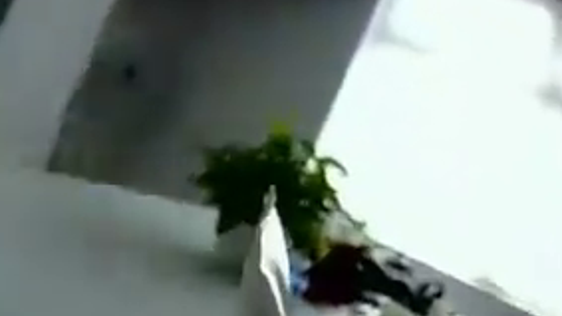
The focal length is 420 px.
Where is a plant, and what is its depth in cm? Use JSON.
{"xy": [239, 173], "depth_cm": 95.3}
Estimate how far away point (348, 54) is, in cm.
231.5
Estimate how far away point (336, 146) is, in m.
2.330
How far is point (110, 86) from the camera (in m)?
3.070
